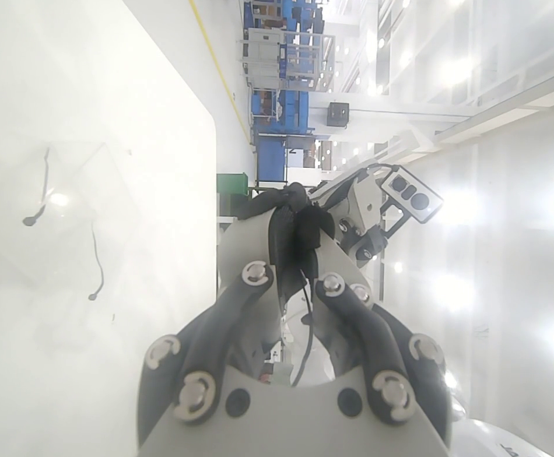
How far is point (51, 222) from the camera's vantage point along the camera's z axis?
246 mm

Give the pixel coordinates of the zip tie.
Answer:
(310, 328)

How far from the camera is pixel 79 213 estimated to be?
27.9 centimetres

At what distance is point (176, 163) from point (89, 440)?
0.41m

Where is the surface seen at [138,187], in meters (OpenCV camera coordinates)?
(-0.191, -0.059, 0.384)

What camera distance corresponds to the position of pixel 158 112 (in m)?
0.43

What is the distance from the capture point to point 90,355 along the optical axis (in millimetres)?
301

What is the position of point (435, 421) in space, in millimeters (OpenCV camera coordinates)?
(38, 45, 60)

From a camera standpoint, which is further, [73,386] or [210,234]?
[210,234]

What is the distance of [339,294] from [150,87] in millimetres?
453

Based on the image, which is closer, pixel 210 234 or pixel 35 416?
pixel 35 416

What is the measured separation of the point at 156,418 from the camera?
0.07 metres

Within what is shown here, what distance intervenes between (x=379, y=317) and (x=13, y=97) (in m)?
0.29

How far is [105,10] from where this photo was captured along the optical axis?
1.007 ft

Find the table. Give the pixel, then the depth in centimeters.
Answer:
(58, 56), 24.7 centimeters

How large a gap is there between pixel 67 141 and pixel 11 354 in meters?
0.18

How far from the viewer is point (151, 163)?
41.8 centimetres

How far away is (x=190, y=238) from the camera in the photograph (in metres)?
0.60
